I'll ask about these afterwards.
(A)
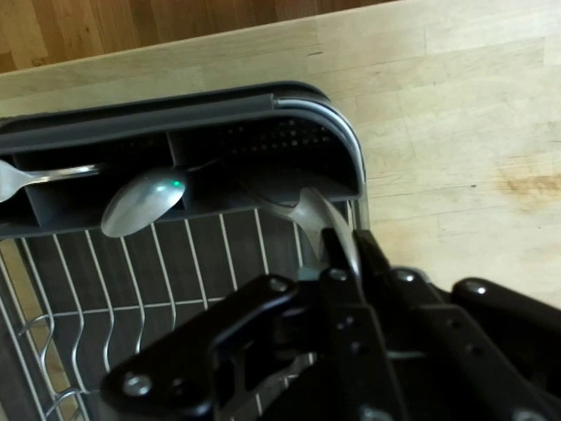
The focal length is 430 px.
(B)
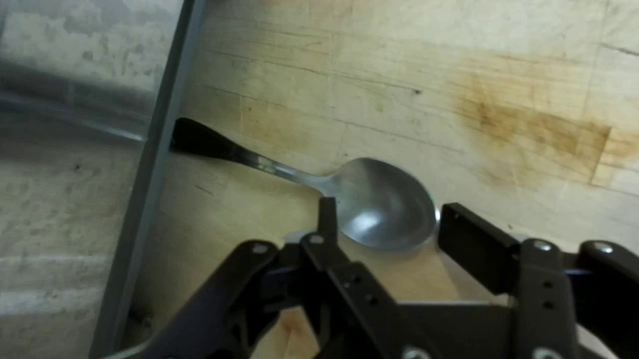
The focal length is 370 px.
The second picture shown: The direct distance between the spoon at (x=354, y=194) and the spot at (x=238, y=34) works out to 13 cm.
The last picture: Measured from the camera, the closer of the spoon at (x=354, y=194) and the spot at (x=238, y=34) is the spoon at (x=354, y=194).
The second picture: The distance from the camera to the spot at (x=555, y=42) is 15 cm.
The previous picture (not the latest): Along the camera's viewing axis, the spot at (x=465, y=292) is 12 cm out.
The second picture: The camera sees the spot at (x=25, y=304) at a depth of 16 cm.
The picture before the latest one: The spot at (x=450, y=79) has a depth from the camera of 36 cm.
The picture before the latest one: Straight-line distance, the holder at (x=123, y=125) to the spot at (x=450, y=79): 27 cm.
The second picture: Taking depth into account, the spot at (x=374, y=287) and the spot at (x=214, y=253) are 17 cm apart.
